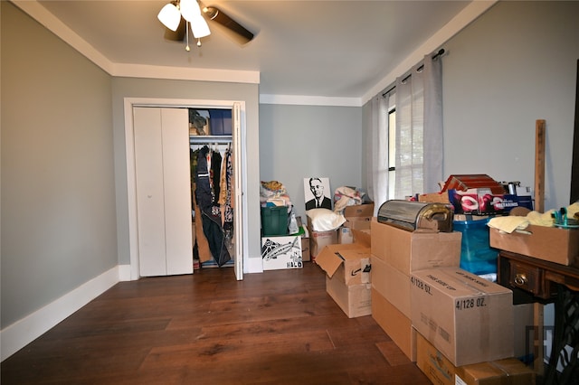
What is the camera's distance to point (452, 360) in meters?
0.96

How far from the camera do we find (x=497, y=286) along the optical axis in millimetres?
1042

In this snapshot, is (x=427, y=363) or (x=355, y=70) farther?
(x=355, y=70)

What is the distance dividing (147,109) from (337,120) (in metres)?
2.63

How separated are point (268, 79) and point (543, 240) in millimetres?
2816

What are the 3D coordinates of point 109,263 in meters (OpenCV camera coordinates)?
(-1.93, 0.76, 2.28)

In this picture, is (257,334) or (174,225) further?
(174,225)

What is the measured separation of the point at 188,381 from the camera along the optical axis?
1158 mm

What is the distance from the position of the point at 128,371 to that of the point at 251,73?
2.82 meters

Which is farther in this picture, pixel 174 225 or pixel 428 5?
pixel 174 225

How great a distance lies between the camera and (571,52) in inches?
44.0

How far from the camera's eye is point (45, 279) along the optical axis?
1584mm

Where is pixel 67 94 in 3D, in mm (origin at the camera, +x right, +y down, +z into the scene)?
(-1872, -827, 1791)

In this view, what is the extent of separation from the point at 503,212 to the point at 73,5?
3230mm

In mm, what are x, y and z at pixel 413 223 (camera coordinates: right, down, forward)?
(763, 191, 1303)

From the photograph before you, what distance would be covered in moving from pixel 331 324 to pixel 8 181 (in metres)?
2.38

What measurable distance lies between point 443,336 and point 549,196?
1034mm

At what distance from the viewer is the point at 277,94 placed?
325 centimetres

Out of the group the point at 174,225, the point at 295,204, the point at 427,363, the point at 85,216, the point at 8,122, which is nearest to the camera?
the point at 427,363

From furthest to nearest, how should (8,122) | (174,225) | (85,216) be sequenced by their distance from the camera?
(174,225)
(85,216)
(8,122)

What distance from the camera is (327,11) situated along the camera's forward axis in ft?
5.32

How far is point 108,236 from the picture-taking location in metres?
2.25

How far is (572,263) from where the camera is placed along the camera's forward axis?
31.9 inches
